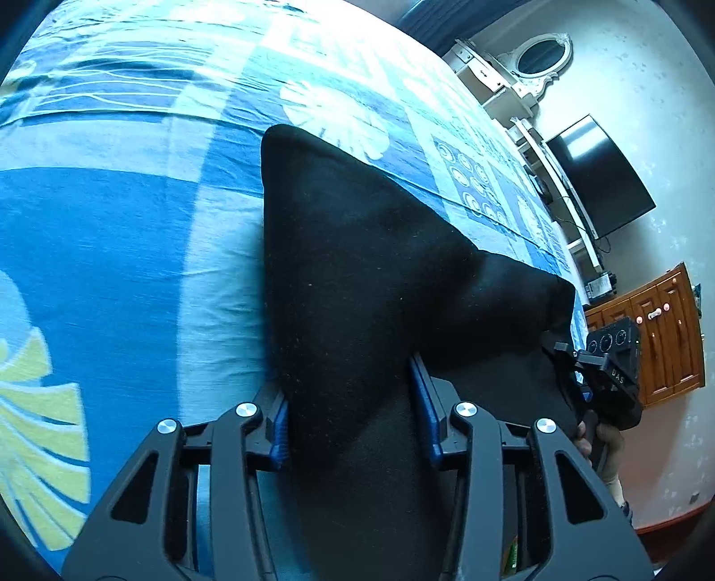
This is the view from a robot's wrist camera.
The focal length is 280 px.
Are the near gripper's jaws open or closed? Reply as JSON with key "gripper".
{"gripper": "open"}
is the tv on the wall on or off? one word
off
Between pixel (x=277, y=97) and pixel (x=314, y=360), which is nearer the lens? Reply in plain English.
Of pixel (x=314, y=360) and pixel (x=277, y=97), the one in front from the camera's view is pixel (x=314, y=360).
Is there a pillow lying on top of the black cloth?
No, there's no pillow on the black cloth.
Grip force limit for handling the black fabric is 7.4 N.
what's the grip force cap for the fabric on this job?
7.4 N
